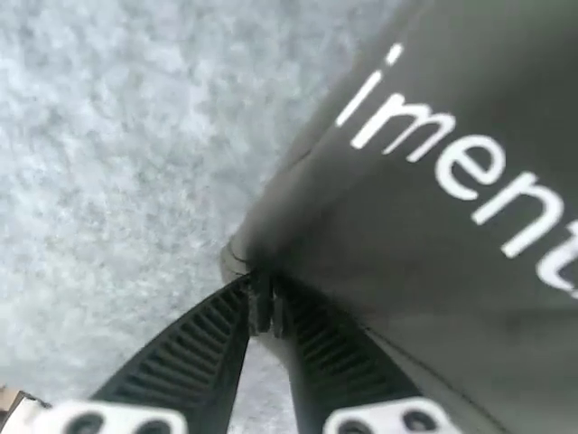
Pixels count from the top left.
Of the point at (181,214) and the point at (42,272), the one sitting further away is the point at (42,272).
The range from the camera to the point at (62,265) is 16.5 centimeters.
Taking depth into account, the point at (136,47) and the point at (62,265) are 10.2 centimeters apart.
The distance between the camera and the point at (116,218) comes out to 14.4 centimeters.
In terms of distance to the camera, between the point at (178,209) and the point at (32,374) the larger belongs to the point at (32,374).
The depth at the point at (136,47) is 10.5 centimeters.
